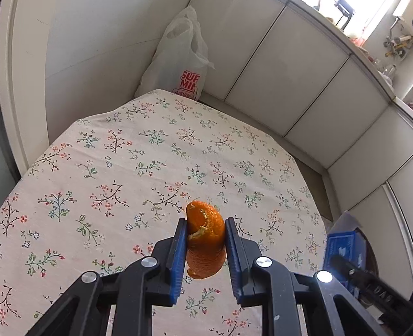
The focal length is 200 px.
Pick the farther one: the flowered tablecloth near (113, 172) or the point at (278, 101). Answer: The point at (278, 101)
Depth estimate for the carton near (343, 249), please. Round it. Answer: 18 centimeters
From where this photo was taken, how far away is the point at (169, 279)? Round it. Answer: 7 centimeters
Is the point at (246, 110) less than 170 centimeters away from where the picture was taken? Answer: Yes
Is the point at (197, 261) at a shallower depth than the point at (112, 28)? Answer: Yes
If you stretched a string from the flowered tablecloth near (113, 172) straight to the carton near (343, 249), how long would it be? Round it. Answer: 33 centimeters
